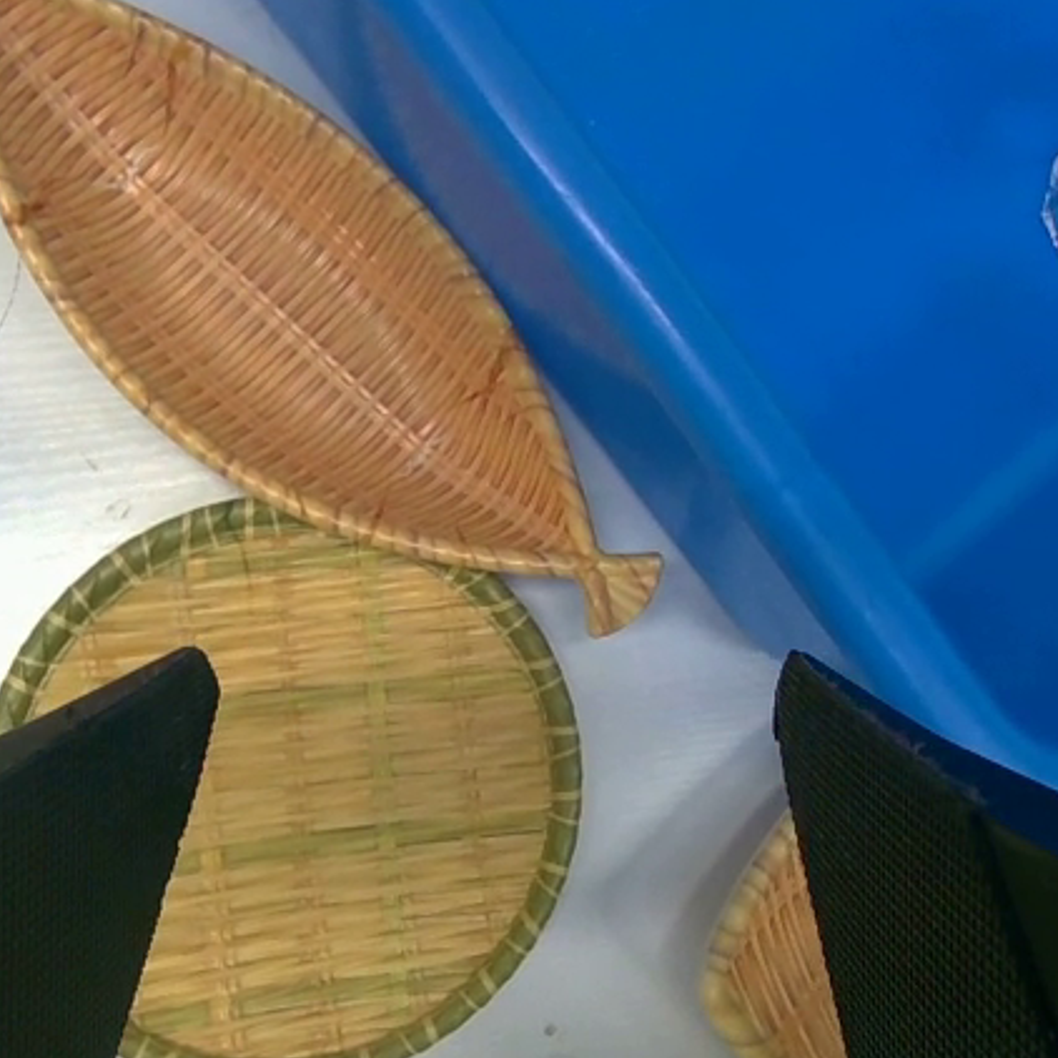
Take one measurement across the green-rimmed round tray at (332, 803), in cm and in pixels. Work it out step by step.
True size ~ 17.6 cm
Opposite edges: (194, 512), (420, 1051)
Size in pixels = sqrt((420 - 194)**2 + (1051 - 512)**2) = 584 px
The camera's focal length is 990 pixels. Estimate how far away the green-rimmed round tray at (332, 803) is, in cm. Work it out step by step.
Depth = focal length * true size / size in pixels = 990 * 17.6 / 584 = 29.8 cm
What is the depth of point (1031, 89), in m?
0.398
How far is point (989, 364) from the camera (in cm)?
38.1
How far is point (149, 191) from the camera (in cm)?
31.3
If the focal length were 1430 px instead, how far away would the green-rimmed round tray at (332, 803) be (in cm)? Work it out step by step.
Depth = focal length * true size / size in pixels = 1430 * 17.6 / 584 = 43.1 cm
